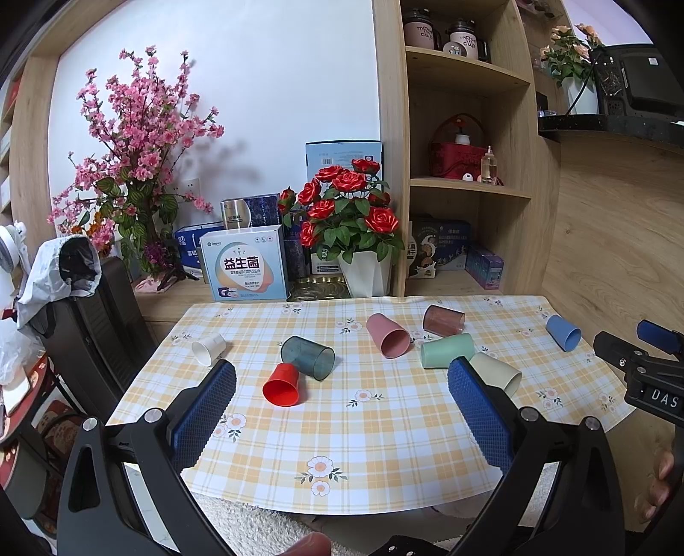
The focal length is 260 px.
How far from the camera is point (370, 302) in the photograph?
29.90 inches

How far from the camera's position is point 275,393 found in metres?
0.449

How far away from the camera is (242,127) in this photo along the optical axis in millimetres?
872

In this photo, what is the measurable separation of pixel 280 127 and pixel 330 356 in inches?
34.05

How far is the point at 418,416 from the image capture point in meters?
0.409

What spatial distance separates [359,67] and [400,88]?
435mm

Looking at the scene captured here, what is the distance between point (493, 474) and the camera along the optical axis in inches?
10.82

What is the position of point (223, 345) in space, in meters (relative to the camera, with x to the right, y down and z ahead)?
(-0.274, 0.144, 0.564)

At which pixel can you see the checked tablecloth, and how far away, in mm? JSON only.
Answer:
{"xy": [385, 432], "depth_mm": 385}

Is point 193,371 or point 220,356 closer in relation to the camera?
point 193,371

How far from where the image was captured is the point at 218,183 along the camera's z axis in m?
0.972

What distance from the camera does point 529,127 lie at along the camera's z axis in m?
0.538

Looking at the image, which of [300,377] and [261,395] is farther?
[300,377]

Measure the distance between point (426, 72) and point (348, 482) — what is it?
1.031 metres

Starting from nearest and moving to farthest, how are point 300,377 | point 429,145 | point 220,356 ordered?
point 300,377 → point 220,356 → point 429,145

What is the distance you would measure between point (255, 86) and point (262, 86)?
32 mm

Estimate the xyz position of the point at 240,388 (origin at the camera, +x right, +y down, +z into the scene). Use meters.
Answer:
(-0.202, 0.211, 0.477)

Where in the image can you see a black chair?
[98, 325]

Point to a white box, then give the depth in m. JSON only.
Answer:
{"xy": [245, 267], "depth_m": 0.818}

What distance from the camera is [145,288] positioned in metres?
0.951
